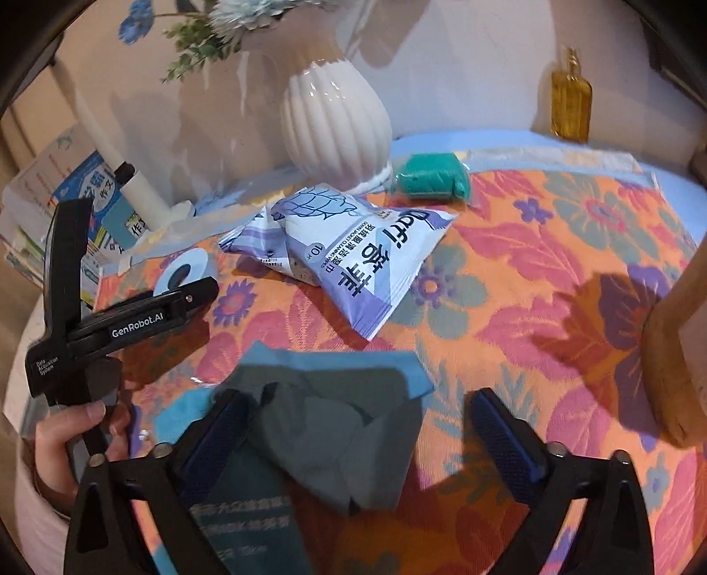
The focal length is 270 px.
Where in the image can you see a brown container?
(681, 354)

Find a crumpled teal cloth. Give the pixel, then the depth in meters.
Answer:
[335,419], 0.115 meters

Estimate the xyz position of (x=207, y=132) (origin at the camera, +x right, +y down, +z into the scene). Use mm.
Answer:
(-211, -258, 283)

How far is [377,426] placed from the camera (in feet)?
0.366

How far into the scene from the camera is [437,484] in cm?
9.4

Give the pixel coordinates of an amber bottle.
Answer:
(570, 102)

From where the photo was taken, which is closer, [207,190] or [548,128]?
[548,128]

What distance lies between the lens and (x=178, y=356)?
17.6 centimetres

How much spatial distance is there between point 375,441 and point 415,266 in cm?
8.3

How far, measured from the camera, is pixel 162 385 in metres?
0.165

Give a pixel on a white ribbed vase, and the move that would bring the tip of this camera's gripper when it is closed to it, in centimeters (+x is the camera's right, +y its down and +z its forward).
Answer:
(335,124), offset (-1.6, -17.4, 3.4)

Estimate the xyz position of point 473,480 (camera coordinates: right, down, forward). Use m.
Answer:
(0.049, 0.069, 0.091)

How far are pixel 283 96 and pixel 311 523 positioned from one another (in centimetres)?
26.9

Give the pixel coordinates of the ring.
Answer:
(181, 274)

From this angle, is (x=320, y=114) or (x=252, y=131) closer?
(x=320, y=114)

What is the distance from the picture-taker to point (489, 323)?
0.126m

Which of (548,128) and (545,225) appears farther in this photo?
(548,128)

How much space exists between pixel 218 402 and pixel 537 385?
137mm

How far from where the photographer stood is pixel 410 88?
23.4cm

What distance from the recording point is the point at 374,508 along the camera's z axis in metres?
0.093

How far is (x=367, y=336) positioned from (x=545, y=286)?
10.3cm

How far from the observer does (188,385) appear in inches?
6.24
